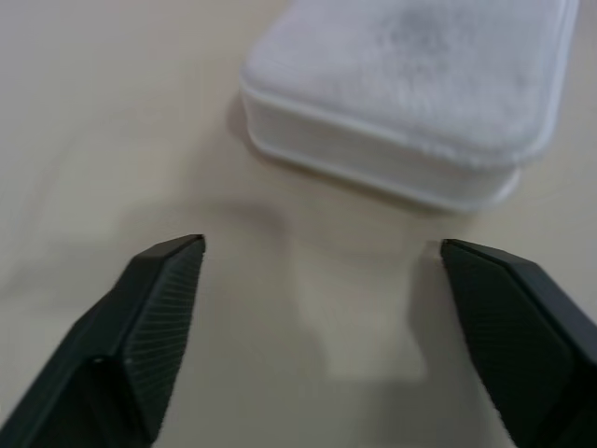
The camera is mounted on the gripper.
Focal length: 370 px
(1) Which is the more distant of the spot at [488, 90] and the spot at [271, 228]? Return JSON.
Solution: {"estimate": "spot at [271, 228]"}
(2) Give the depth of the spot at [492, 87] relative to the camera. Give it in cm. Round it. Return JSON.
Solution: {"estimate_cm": 9}
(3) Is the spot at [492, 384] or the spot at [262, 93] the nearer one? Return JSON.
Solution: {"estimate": "spot at [492, 384]"}
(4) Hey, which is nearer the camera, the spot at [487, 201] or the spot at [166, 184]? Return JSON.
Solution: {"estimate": "spot at [487, 201]"}
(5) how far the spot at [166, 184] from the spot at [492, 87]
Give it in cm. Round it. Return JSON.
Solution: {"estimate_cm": 10}
